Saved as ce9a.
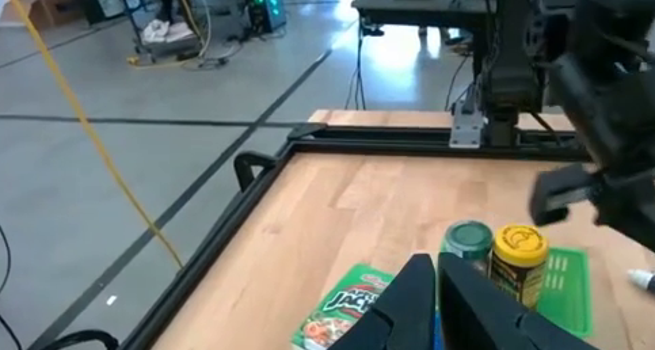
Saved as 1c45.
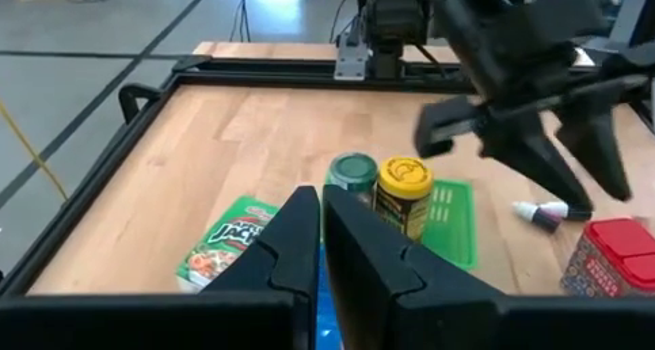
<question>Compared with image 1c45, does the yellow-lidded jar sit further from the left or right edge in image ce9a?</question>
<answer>Left.</answer>
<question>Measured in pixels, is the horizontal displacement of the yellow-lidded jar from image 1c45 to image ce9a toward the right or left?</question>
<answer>Right.</answer>
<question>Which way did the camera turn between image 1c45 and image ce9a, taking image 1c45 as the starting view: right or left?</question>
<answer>Left.</answer>
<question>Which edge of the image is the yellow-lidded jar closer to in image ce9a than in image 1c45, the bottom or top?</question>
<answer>Bottom.</answer>
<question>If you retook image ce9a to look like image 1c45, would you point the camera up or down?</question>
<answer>Down.</answer>
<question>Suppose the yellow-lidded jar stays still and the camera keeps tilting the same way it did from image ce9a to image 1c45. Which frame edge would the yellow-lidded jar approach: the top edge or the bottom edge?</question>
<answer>The top edge.</answer>
